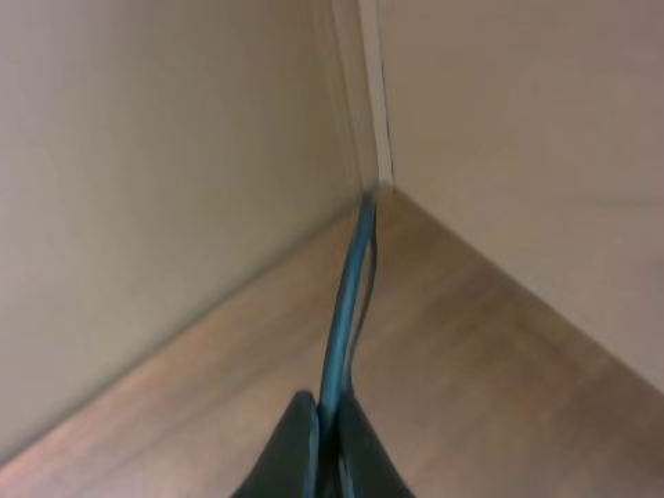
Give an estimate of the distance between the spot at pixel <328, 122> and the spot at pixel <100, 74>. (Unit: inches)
About 11.0in

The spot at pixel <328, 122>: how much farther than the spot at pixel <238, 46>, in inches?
About 5.4in

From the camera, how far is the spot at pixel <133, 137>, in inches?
About 17.0in

